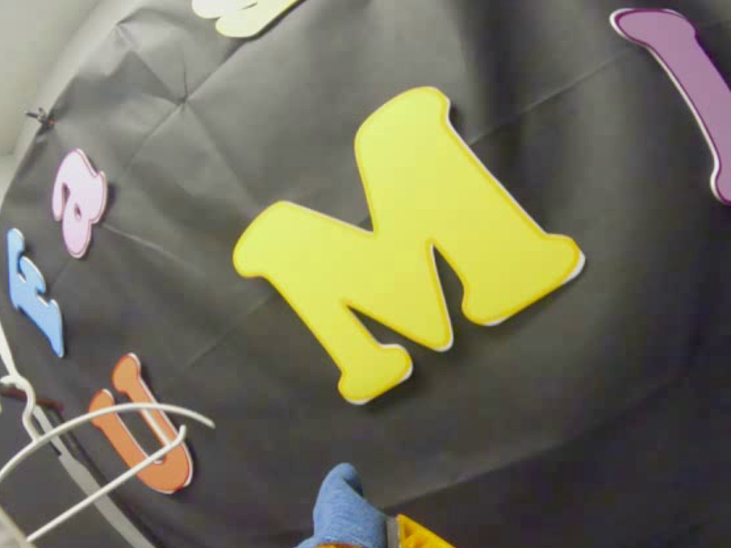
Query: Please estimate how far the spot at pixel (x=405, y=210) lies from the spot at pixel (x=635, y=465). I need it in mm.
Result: approx. 461 millimeters
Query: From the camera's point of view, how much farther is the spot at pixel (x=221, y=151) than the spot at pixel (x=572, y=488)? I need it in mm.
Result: approx. 130 millimeters
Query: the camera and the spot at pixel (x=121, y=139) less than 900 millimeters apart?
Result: yes
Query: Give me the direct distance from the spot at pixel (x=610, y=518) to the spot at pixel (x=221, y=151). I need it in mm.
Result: approx. 803 millimeters
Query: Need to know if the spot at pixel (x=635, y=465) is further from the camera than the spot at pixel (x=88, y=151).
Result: no
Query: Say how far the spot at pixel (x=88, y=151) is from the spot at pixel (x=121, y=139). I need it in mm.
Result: approx. 102 millimeters
